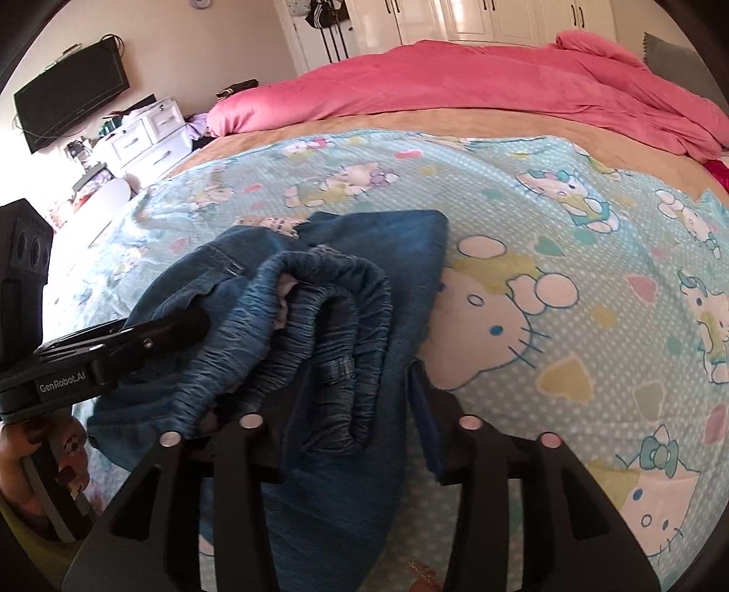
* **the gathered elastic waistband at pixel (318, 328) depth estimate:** 0.12 metres
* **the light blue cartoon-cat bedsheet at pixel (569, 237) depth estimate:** 0.17 metres
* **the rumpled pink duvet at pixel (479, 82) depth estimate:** 0.42 metres
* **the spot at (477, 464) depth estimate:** 0.06 metres
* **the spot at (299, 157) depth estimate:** 0.39 metres
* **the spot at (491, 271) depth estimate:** 0.17 metres
